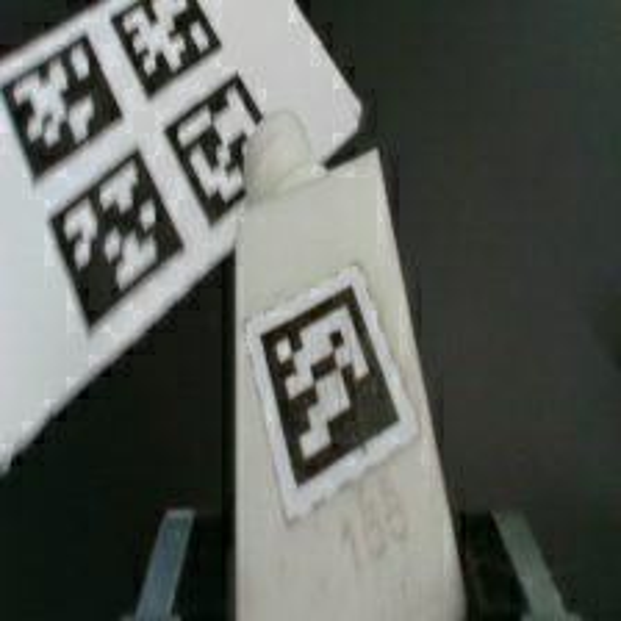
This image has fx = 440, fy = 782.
Seen from the camera, which is farther off, pixel (x=34, y=317) or the marker board located at (x=126, y=140)?
For pixel (x=34, y=317) versus the marker board located at (x=126, y=140), the deeper object is the marker board located at (x=126, y=140).
Pixel (x=494, y=87) — depth? Give it in m.
Pixel (x=494, y=87) is at a depth of 0.27 m.
What distance separates pixel (x=12, y=225) from the camera? Give it in m.
Along the camera's viewing axis, pixel (x=12, y=225) is 0.20 m out.
Straight-line distance, the marker board located at (x=126, y=140) to pixel (x=34, y=317)? Give it in m.
The distance of the marker board located at (x=126, y=140) from pixel (x=34, y=317) is about 0.07 m.
Identify the one closer to the camera: pixel (x=167, y=87) or pixel (x=37, y=225).
Between pixel (x=37, y=225) and pixel (x=167, y=87), the nearer to the camera turns out to be pixel (x=37, y=225).
